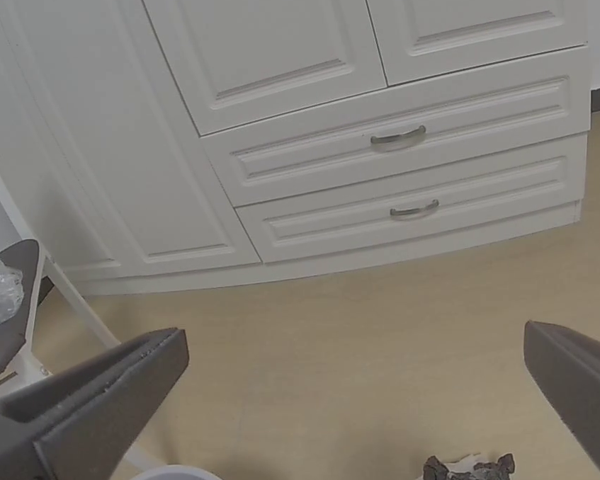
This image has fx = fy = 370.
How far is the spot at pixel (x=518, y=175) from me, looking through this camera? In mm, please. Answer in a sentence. The depth of the spot at pixel (x=518, y=175) is 682 mm.
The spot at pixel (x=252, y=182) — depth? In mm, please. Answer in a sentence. The estimated depth of the spot at pixel (x=252, y=182) from the camera is 794 mm.
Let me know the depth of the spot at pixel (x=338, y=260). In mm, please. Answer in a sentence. The spot at pixel (x=338, y=260) has a depth from the camera of 923 mm.
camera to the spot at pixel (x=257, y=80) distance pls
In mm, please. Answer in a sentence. The distance from the camera to the spot at pixel (x=257, y=80) is 643 mm.
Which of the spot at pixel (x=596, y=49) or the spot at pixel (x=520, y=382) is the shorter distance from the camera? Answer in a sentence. Of the spot at pixel (x=596, y=49) and the spot at pixel (x=520, y=382), the camera is closer to the spot at pixel (x=520, y=382).
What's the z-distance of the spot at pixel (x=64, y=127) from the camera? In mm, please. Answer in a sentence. From the viewpoint of this photo, the spot at pixel (x=64, y=127) is 790 mm away.
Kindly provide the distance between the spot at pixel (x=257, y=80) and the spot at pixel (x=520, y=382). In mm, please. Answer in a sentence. As the crow flies, the spot at pixel (x=257, y=80) to the spot at pixel (x=520, y=382) is 721 mm.
